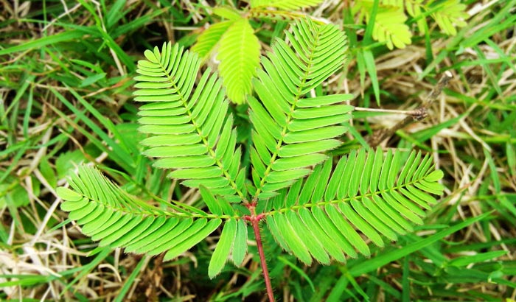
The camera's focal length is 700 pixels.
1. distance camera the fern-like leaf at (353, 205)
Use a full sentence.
Judging by eye, the fern-like leaf at (353, 205) is 6.5 inches from the camera.
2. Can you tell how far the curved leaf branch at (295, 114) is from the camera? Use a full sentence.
The scene depth at the curved leaf branch at (295, 114) is 6.5 inches.
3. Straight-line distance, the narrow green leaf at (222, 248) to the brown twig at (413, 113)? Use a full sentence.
The distance separating the narrow green leaf at (222, 248) and the brown twig at (413, 113) is roughly 2.7 inches.
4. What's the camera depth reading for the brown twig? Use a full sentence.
The estimated depth of the brown twig from the camera is 7.6 inches.
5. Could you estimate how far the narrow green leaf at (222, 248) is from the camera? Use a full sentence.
Relative to the camera, the narrow green leaf at (222, 248) sits at a depth of 6.4 inches.
